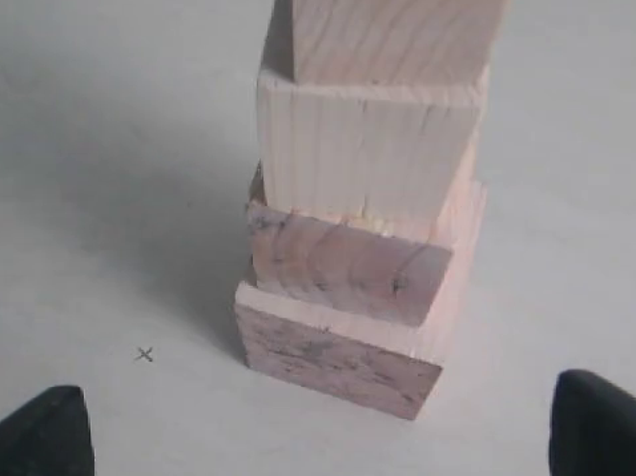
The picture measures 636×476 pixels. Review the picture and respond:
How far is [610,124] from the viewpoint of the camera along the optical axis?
371 mm

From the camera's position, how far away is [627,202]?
13.62 inches

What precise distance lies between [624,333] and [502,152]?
0.370 ft

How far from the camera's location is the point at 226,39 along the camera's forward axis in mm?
400

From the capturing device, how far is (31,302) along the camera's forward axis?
0.317 m

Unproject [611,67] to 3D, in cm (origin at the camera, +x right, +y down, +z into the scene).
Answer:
(17.1, -10.0, 39.0)

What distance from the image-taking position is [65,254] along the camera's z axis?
33.0 cm

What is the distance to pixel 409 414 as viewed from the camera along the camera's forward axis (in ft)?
0.926

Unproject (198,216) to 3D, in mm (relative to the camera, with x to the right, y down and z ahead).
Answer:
(-62, -11, 341)

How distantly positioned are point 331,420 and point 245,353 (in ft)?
0.166

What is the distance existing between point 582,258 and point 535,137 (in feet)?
0.248

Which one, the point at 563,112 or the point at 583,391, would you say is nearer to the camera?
the point at 583,391

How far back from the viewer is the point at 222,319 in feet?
1.028

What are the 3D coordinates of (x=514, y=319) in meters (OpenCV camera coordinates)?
(0.094, 0.039, 0.315)

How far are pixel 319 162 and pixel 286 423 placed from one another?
0.547 feet

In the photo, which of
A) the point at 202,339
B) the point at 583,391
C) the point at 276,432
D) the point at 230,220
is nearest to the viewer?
the point at 583,391

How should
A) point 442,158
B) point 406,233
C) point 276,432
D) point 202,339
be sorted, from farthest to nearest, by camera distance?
1. point 202,339
2. point 276,432
3. point 406,233
4. point 442,158

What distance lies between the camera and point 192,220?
0.340 metres

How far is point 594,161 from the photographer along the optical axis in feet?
1.175

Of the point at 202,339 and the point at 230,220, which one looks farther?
the point at 230,220

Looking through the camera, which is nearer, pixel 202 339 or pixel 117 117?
pixel 202 339

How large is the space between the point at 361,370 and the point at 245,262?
0.329 ft

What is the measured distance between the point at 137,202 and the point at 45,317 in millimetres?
73
